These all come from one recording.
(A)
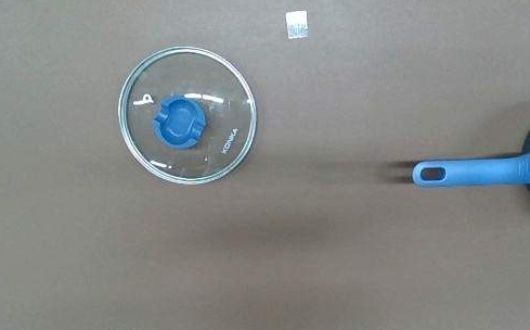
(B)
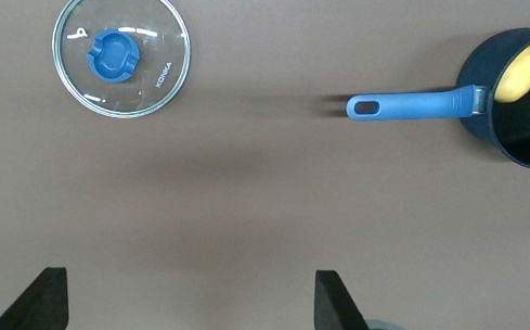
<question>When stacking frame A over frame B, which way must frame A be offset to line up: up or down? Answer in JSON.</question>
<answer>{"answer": "up"}</answer>
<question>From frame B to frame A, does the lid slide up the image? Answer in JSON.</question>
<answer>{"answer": "no"}</answer>
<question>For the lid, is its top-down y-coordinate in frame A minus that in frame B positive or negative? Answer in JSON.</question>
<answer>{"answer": "positive"}</answer>
